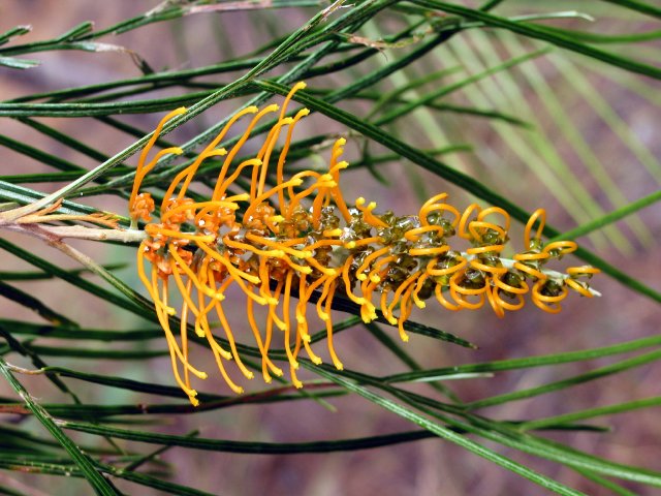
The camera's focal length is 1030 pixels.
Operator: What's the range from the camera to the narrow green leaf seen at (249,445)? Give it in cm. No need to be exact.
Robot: Around 26 centimetres
